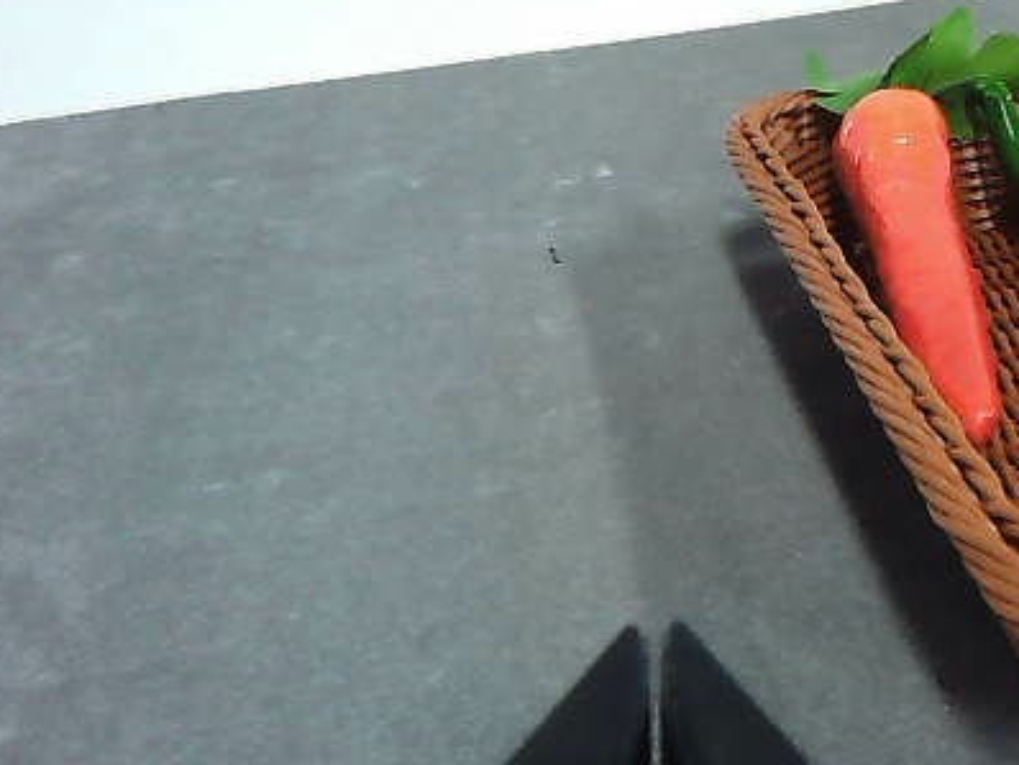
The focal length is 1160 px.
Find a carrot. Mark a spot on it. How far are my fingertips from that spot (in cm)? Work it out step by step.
Where the fingertips would meet: pixel (666, 656), depth ≈ 12.3 cm
Carrot: pixel (889, 147), depth ≈ 37.9 cm
Ahead = object depth − fingertip depth = 37.9 − 12.3 = 25.6 cm
Right of the fingertips ≈ 7.5 cm
Down from the fingertips ≈ -10.5 cm
Straight-line distance = √(ahead² + right² + down²) = √(25.6² + 7.5² + (-10.5)²) = 28.7 cm
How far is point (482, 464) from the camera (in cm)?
36.6
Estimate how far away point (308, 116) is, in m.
0.667
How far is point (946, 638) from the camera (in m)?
0.286
